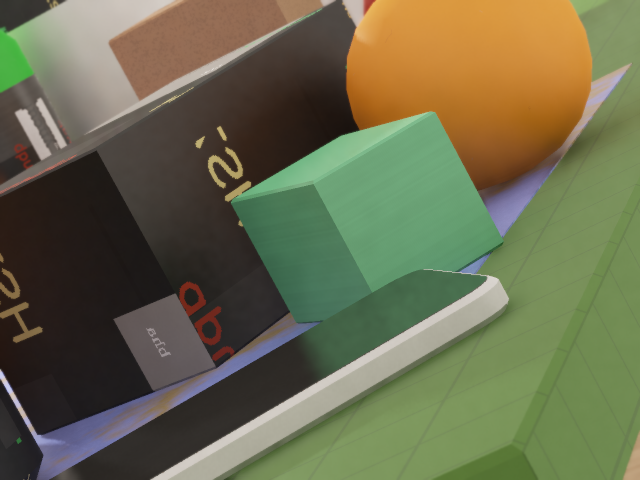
What depth does the camera see the box located at (160,226) at?
[a] 27.9 inches [b] 8.9 inches [c] 15.8 inches [d] 49.2 inches
=> a
What depth does the camera see the block located at (366,216) at?
[a] 15.7 inches [b] 41.2 inches [c] 25.4 inches
=> c
What depth does the camera see the point at (432,277) at?
[a] 14.0 inches [b] 24.2 inches [c] 8.1 inches [d] 4.7 inches
=> b
What depth does the camera see the point at (289,78) at?
[a] 30.2 inches [b] 55.1 inches
=> a
What depth does the camera see the point at (245,376) at?
[a] 24.3 inches [b] 49.3 inches
=> a
